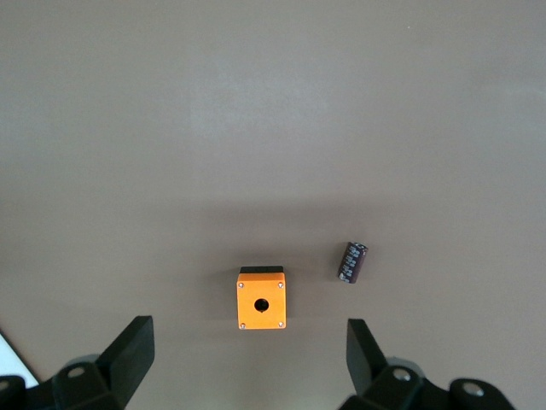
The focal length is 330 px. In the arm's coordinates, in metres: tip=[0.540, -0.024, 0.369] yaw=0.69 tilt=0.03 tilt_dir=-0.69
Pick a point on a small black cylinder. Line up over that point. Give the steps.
Small black cylinder: at (353, 261)
Where the gripper would land: (265, 210)
Gap right in the image ~ 0.141 m
Gap up in the image ~ -0.081 m
Image right, in the arm's axes = (cos(yaw), sin(yaw)) = (cos(0.69), sin(0.69)) = (0.771, 0.637)
Image up, in the arm's axes = (-sin(yaw), cos(yaw)) = (-0.637, 0.771)
Move = gap right * image right + gap up * image up = 0.141 * (0.771, 0.637) + (-0.081) * (-0.637, 0.771) = (0.160, 0.027) m
Goal = tip + move = (0.540, -0.024) + (0.160, 0.027) = (0.700, 0.003) m
Distance to move = sqrt(0.160**2 + 0.027**2) = 0.162 m
Already lined up (within 0.02 m)? 0.162 >= 0.02, so no
